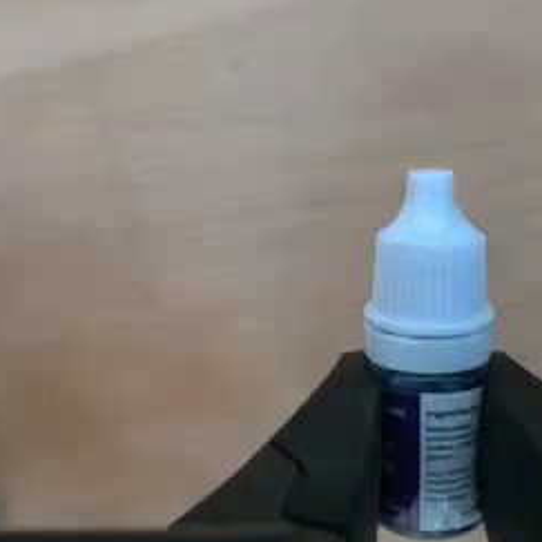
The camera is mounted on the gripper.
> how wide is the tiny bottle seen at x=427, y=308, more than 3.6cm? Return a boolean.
False
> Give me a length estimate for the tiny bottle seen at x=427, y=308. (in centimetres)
4.8
